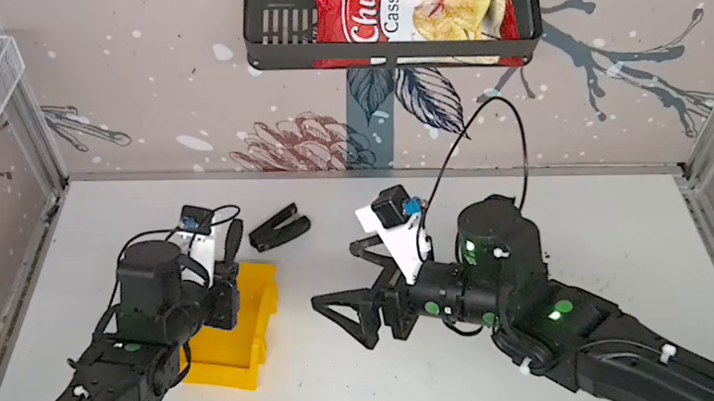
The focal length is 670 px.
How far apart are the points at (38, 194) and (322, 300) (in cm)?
79.6
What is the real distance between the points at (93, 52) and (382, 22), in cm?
49.4
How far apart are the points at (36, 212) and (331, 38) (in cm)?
67.1
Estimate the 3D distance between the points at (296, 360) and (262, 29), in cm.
47.9
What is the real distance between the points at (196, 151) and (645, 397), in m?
0.92
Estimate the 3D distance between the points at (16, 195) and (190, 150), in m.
0.30
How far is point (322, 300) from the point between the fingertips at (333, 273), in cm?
5.7
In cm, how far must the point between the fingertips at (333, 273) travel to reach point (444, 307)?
14.0
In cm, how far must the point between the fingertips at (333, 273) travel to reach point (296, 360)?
28.6
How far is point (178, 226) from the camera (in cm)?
74.6
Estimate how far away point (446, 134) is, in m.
1.22
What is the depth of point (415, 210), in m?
0.63
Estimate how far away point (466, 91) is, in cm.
115.6
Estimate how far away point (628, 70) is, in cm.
111.8
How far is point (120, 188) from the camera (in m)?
1.24
